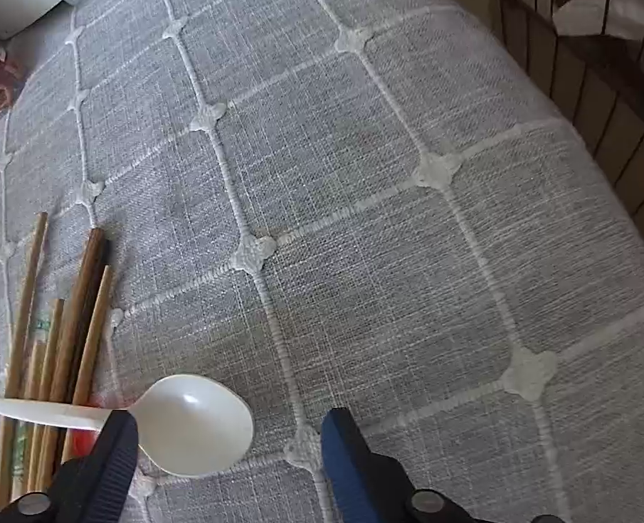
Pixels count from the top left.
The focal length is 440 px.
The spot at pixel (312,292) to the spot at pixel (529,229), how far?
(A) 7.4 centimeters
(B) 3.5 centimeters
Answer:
A
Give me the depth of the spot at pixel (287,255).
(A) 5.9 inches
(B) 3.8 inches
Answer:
A
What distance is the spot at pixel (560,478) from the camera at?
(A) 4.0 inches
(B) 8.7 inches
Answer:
A
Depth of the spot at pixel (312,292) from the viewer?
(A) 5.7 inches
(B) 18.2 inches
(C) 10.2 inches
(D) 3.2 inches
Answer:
A
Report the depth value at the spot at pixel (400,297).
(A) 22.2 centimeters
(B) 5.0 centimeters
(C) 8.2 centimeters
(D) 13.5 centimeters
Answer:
D
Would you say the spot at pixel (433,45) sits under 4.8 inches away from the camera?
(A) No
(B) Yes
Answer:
A
